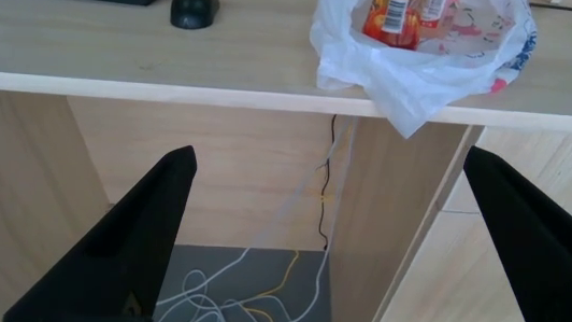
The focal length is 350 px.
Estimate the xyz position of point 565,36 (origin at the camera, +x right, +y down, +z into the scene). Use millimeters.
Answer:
(411, -184, 499)

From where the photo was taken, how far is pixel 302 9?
50.0cm

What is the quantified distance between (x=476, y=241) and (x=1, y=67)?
568mm

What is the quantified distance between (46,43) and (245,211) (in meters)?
0.80

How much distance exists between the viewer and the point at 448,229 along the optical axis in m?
0.45

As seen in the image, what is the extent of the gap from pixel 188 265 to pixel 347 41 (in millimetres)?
1054

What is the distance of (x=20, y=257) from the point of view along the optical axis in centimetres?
78.0

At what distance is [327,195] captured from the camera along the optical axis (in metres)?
1.04

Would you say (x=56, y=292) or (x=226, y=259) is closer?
(x=56, y=292)

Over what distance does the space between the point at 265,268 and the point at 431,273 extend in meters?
0.75

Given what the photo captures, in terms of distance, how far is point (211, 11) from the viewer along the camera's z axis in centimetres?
44.0

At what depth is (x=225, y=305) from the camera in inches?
43.22

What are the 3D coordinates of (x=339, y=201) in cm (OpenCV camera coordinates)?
(16.2, 12.3, 103.1)

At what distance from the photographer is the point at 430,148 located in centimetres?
45.5

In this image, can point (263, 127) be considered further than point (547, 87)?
Yes

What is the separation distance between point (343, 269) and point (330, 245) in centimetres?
20.2

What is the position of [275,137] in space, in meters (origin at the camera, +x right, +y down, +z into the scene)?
(-0.021, -0.058, 0.923)

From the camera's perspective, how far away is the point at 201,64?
1.199ft

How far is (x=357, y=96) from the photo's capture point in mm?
330

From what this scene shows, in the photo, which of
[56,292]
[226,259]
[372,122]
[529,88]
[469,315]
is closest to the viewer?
[56,292]

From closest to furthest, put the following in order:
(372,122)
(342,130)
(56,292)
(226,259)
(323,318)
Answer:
(56,292) → (372,122) → (342,130) → (323,318) → (226,259)

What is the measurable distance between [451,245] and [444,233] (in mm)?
32

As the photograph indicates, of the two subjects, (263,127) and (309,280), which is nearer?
(263,127)
